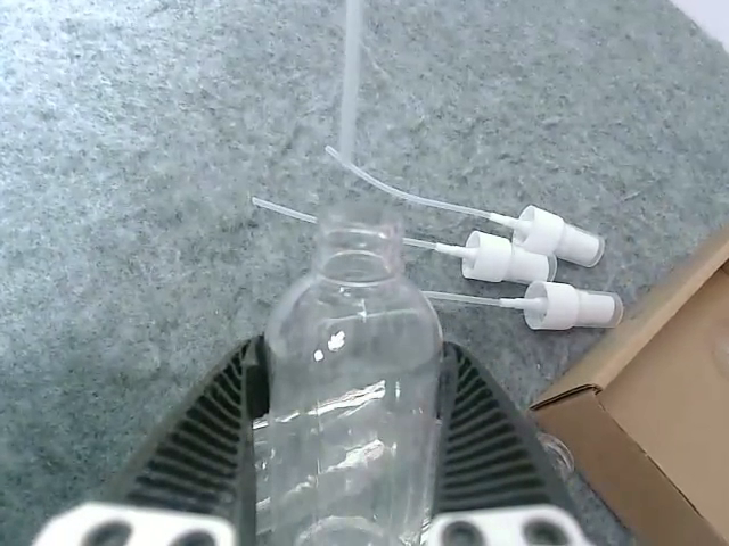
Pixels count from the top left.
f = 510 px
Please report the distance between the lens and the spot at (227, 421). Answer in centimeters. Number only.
10.6

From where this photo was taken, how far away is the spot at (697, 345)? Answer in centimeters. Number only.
24.9

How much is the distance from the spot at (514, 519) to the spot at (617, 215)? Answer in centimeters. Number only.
22.9

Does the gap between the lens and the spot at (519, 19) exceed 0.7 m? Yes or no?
No

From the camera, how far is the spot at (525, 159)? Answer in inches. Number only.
10.8

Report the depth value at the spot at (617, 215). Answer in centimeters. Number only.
27.0

